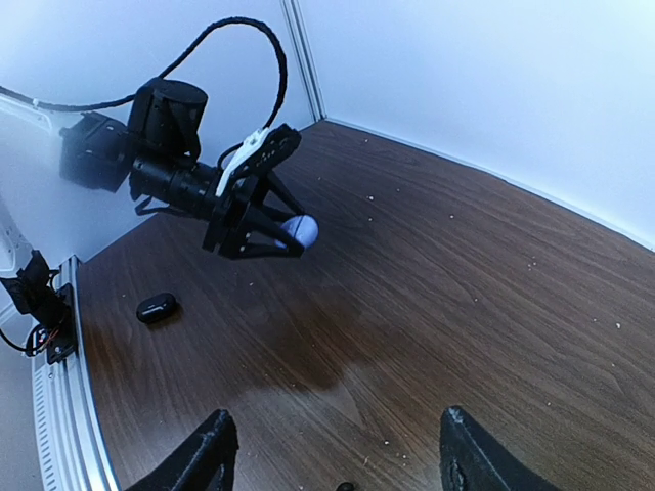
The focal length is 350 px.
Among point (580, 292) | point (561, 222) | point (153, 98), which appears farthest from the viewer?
point (561, 222)

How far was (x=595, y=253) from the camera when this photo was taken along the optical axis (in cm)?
37.7

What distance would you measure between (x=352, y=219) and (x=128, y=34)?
59.2 centimetres

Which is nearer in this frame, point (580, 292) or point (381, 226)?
point (580, 292)

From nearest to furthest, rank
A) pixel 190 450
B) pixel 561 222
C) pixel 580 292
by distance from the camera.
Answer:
pixel 190 450 → pixel 580 292 → pixel 561 222

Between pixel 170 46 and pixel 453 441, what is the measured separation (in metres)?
0.80

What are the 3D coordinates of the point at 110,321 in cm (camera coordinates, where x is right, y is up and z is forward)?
(-36.0, -12.7, 47.4)

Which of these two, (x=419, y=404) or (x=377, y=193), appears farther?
(x=377, y=193)

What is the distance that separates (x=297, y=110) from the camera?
0.87m

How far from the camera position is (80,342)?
450 millimetres

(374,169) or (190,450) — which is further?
(374,169)

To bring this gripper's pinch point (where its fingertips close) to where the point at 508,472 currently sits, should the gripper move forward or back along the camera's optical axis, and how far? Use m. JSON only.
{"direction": "back", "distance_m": 0.036}

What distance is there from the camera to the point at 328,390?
0.34 metres

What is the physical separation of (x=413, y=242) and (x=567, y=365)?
0.845 feet

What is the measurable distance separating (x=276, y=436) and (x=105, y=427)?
0.780 feet

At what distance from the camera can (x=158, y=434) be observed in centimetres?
32.2

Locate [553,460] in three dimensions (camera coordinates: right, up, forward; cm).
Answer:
(19.9, -19.6, 22.6)

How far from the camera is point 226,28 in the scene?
66.0cm

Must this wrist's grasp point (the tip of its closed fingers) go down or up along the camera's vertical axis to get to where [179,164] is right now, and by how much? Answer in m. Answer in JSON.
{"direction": "up", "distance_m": 0.134}

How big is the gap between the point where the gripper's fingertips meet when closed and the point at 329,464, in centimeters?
23.8

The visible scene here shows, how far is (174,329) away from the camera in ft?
1.43

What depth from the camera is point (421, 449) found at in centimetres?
27.1

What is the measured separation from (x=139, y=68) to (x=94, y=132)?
420 millimetres

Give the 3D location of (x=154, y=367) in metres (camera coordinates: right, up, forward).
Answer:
(-0.233, -0.163, 0.394)

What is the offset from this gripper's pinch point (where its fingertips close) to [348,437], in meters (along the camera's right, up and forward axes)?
(0.014, -0.130, 0.203)

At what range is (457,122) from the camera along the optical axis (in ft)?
1.87

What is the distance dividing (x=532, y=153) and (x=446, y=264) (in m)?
0.25
